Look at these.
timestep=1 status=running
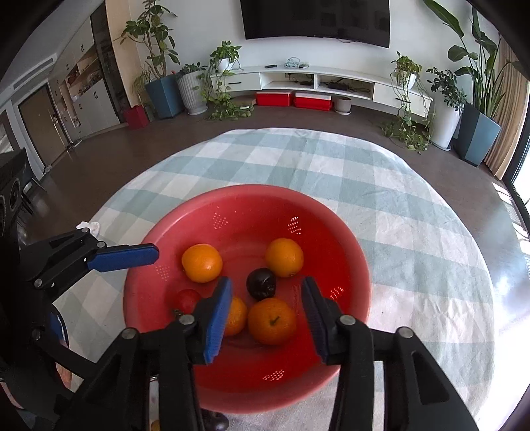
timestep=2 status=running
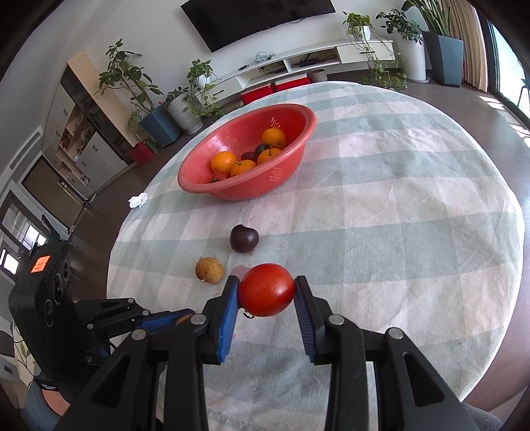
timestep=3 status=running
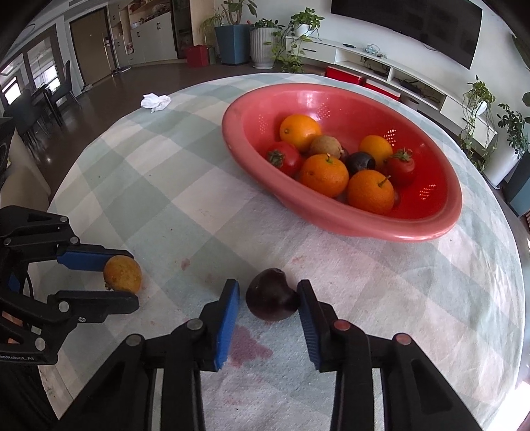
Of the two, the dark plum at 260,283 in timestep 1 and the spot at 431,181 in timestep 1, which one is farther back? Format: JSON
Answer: {"estimate": "spot at 431,181 in timestep 1"}
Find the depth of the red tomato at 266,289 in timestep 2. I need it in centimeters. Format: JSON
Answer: {"estimate_cm": 10.6}
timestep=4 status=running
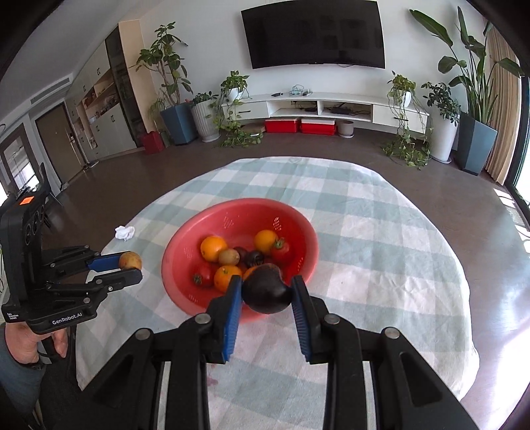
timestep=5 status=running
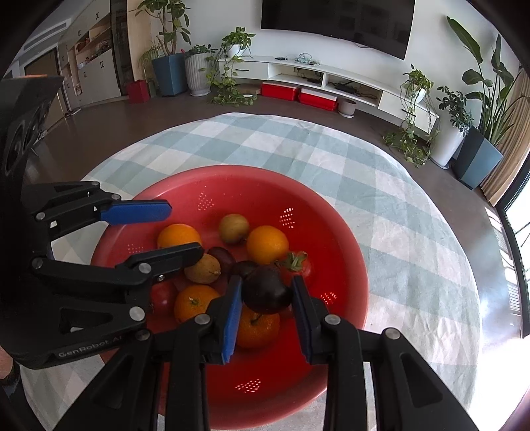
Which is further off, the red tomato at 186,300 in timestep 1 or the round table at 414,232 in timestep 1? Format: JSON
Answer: {"estimate": "round table"}
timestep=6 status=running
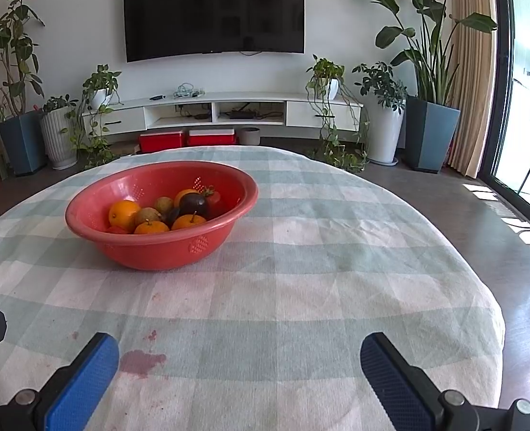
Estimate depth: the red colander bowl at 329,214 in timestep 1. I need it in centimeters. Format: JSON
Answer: {"estimate_cm": 17.2}
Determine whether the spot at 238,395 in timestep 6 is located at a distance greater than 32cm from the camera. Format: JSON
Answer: {"estimate": false}
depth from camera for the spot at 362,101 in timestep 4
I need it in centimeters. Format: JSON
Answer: {"estimate_cm": 135.3}
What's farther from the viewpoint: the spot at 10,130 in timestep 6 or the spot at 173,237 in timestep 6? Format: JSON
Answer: {"estimate": "spot at 10,130 in timestep 6"}
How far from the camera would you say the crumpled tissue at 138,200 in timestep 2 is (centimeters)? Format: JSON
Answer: {"estimate_cm": 38.9}
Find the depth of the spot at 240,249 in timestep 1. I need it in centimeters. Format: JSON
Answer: {"estimate_cm": 21.9}
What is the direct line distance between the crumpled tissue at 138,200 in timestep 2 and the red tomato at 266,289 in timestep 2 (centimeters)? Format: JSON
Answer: {"estimate_cm": 41.4}
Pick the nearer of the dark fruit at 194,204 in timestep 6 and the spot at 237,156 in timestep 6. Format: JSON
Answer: {"estimate": "dark fruit at 194,204 in timestep 6"}
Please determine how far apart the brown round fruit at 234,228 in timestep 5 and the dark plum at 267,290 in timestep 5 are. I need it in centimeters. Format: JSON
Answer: {"estimate_cm": 8.2}
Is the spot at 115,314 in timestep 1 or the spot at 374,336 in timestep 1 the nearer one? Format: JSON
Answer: {"estimate": "spot at 374,336 in timestep 1"}
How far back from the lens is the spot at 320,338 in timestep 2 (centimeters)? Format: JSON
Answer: {"estimate_cm": 7.3}
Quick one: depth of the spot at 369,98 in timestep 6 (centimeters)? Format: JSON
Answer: {"estimate_cm": 195.4}
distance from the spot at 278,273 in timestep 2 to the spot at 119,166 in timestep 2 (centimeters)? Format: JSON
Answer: {"estimate_cm": 398.1}
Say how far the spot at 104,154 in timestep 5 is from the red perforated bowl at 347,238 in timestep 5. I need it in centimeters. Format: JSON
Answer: {"estimate_cm": 187.4}
